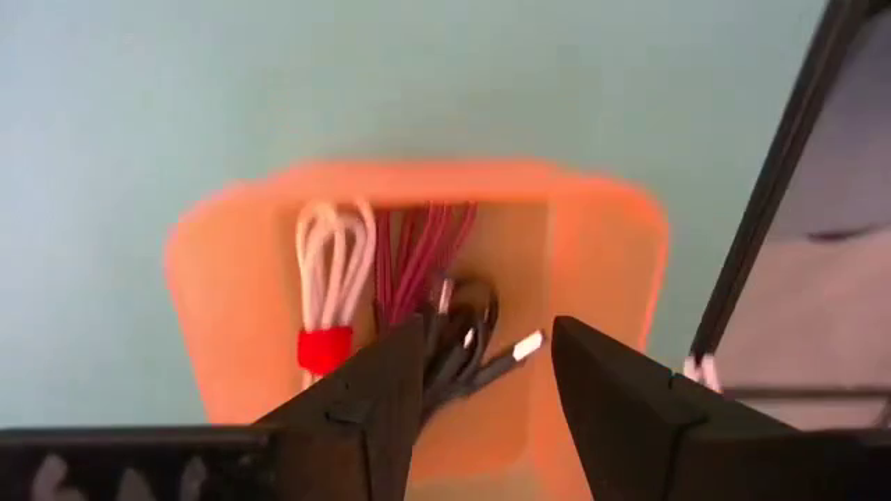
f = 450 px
Determine if the end effector, advanced 0.062 m along its pointing direction, would still be short of the orange bin at pixel [416, 221]. Answer in JSON.
=> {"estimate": true}
The gripper must shift which way to line up with the orange bin at pixel [416, 221], left or right? Answer in JSON.
=> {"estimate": "left"}
Tool frame: the orange bin at pixel [416, 221]'s up/down offset from the tool axis, in metres? Answer in JSON. Count up as positive.
=> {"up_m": 0.004}
